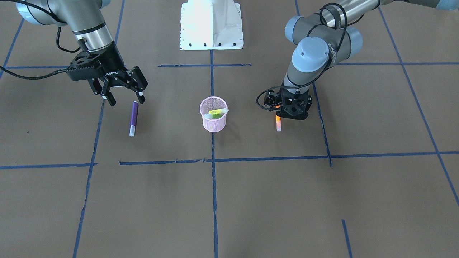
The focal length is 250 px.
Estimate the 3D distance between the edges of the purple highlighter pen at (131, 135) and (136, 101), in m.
0.132
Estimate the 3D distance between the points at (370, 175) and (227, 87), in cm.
59.3
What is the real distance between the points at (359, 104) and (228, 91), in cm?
50.5
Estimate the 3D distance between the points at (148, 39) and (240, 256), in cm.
89.1
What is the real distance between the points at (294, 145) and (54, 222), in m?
0.793
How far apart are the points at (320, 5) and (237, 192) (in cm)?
95.2
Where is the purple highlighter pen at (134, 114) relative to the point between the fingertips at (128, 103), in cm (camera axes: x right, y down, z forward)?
-4.9, 1.8, 17.1
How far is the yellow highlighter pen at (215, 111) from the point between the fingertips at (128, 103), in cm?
27.5
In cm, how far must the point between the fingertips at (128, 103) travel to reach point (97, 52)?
17.5
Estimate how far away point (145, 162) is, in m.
0.820
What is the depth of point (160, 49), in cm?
101.6
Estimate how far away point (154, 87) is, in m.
0.943
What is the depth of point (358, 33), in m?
0.619
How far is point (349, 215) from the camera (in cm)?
77.9
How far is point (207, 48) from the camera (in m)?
1.024
